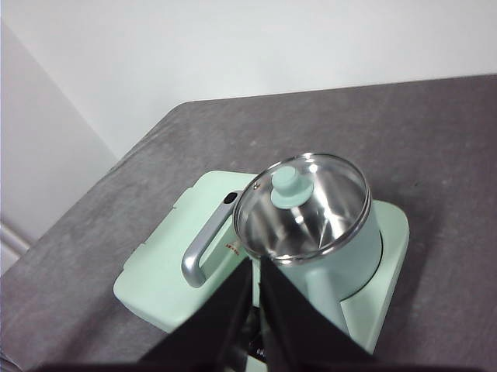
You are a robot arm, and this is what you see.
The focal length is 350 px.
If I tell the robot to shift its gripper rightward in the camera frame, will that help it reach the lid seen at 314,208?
yes
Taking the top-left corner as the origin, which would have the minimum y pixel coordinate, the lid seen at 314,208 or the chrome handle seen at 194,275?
the lid
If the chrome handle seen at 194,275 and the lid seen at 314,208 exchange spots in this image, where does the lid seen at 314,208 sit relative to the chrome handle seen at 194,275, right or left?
left
